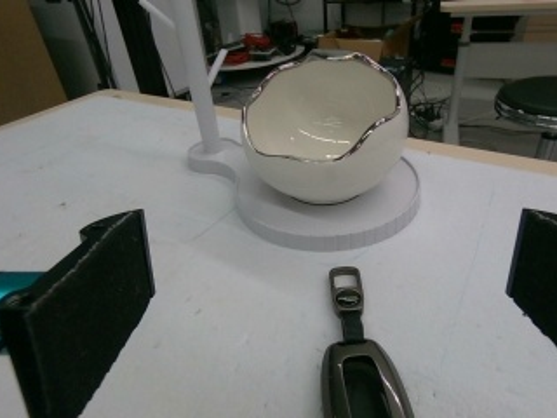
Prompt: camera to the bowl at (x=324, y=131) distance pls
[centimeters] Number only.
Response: 35.7

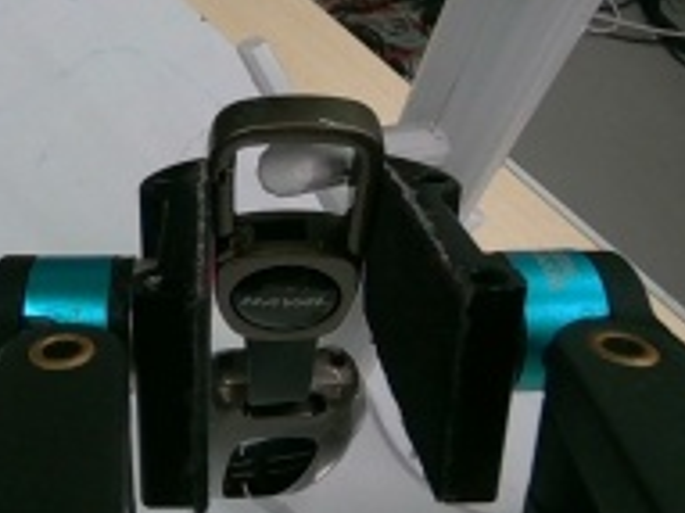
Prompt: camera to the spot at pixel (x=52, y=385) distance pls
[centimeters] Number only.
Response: 6.2

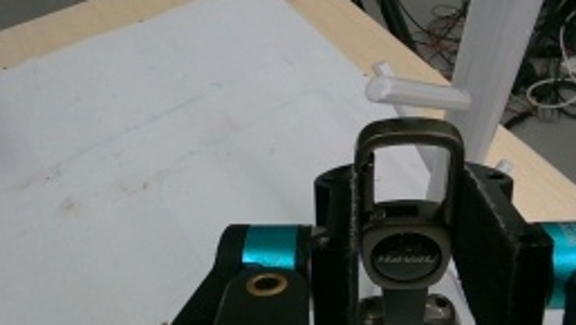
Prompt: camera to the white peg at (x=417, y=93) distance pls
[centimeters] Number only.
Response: 13.7

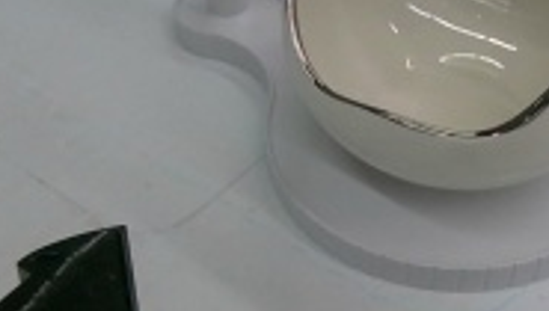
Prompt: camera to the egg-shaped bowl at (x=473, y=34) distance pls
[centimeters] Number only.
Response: 28.6

